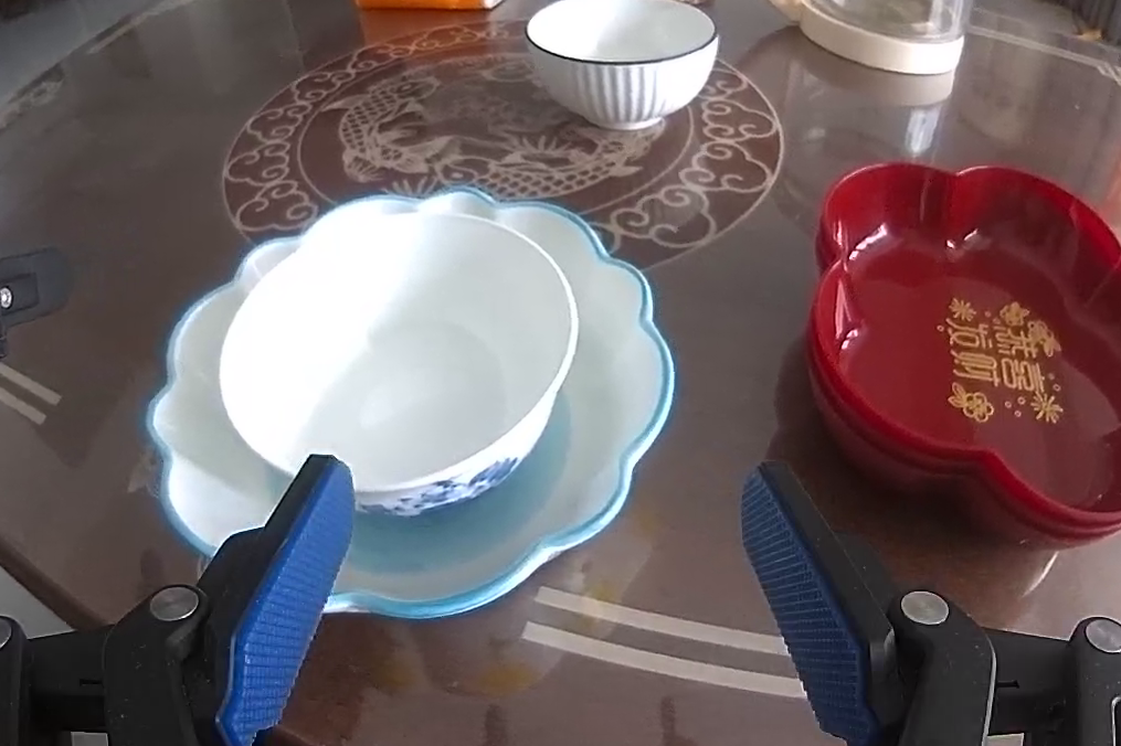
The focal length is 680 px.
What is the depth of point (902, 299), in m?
0.253
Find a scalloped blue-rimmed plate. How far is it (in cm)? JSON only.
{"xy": [458, 557], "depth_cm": 20.7}
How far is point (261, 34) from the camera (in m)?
0.596
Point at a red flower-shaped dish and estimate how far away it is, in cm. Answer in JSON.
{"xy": [992, 348], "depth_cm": 22.9}
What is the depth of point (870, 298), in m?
0.254
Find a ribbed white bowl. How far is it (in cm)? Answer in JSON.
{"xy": [600, 64], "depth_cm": 33.9}
